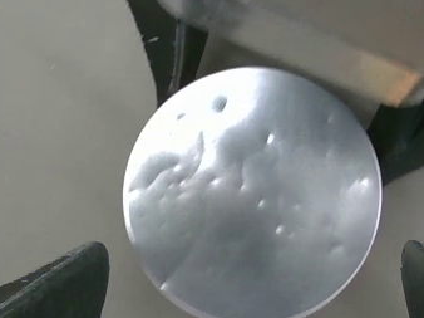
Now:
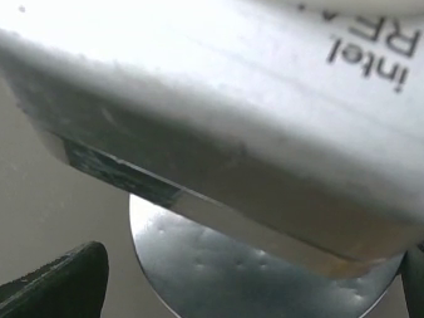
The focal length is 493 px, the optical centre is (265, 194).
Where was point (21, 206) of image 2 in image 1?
[70, 163]
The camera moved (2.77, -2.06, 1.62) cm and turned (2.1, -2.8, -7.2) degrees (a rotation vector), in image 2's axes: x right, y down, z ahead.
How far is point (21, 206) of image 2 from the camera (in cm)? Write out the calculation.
Same point in image 1: (70, 163)
Lens distortion: small
Corrected for the turn = (70, 163) rotated by (-2.1, 2.8, 7.2) degrees = (102, 159)
Disparity in x = 102 - 21 = 81 px
Pixels from centre = 102 - 265 = -163 px
Depth = (focal length * move right - pixels from centre * move ahead) / disparity = (493 * 2.77 - (-163) * 1.62) / 81 = (1365.61 - (-264.06)) / 81 = 1629.67 / 81 = 20.1 cm
